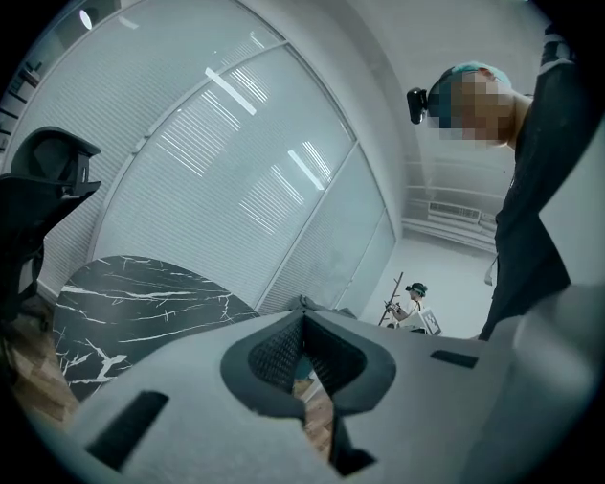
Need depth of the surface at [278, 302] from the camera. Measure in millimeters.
about 1094 mm
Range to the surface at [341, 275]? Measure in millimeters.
about 1527 mm
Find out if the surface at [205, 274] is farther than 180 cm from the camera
no
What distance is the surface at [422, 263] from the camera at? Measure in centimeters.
about 212.1 cm
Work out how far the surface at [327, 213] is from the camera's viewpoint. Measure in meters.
about 1.197 m
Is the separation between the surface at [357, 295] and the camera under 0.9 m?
no
